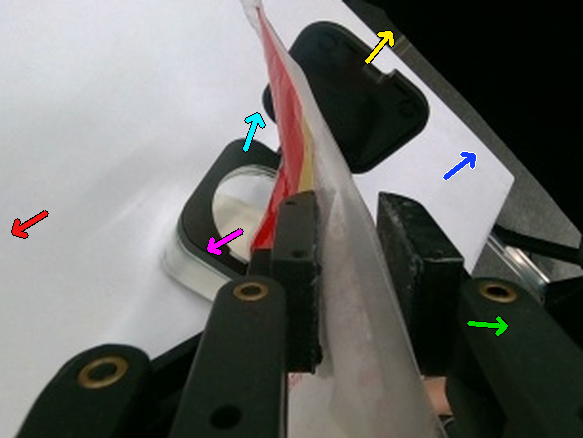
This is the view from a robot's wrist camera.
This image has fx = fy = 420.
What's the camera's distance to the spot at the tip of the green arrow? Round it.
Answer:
around 7 centimeters
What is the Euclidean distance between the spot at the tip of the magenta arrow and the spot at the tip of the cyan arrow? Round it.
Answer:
around 17 centimeters
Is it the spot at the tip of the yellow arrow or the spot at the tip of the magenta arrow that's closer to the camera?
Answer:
the spot at the tip of the magenta arrow
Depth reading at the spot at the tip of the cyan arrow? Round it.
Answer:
around 34 centimeters
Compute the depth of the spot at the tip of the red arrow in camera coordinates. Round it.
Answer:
around 25 centimeters
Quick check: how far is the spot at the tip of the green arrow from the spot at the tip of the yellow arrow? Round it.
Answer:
around 128 centimeters
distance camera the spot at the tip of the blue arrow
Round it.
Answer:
around 43 centimeters
